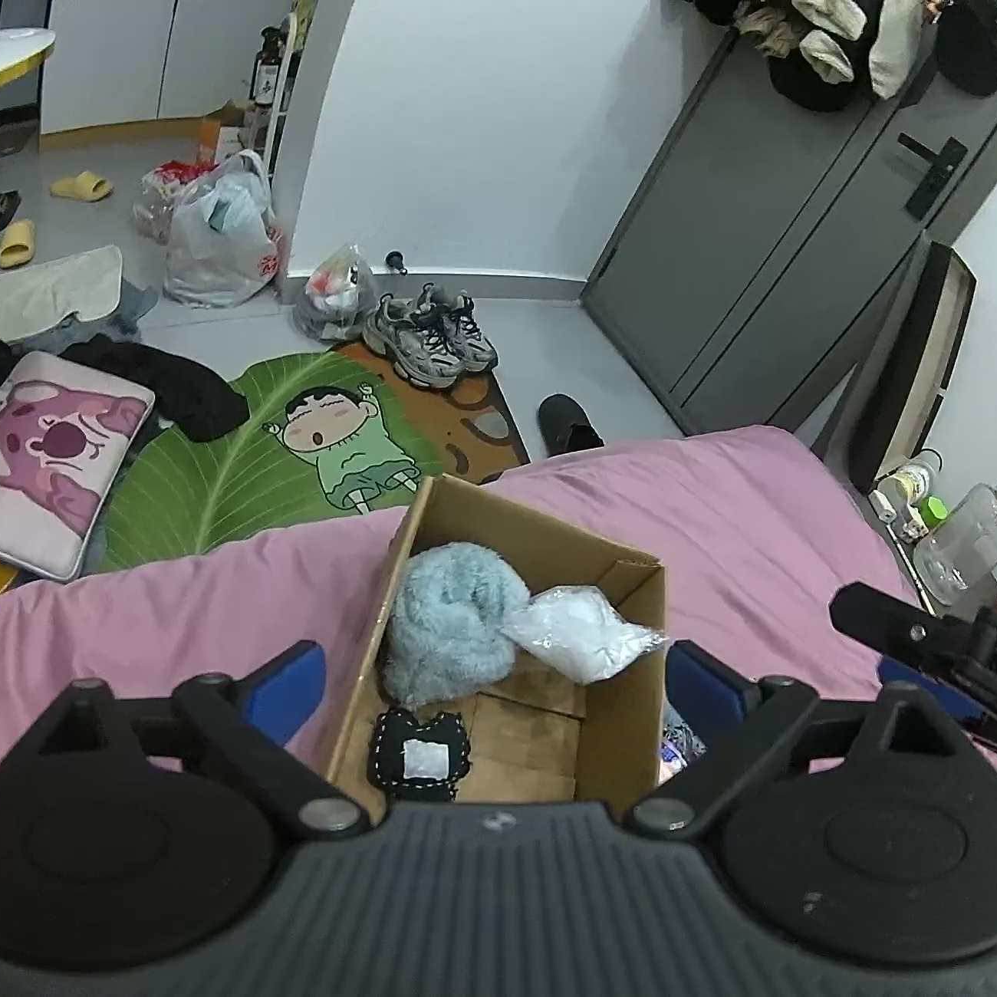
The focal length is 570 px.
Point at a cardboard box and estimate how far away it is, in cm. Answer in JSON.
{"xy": [544, 735], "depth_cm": 33.1}
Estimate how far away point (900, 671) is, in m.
0.134
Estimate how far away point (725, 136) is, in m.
1.086
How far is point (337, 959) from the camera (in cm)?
3.8
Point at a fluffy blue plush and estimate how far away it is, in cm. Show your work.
Location: (450, 649)
Edges: (438, 701), (473, 545)
Apparent size = sqrt((473 - 438)**2 + (701 - 545)**2) = 160 px
Real size ~ 8.7 cm
Depth = focal length * real size / apparent size = 570 * 8.7 / 160 = 31.0 cm
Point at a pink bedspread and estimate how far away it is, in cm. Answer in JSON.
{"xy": [757, 537], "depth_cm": 50.8}
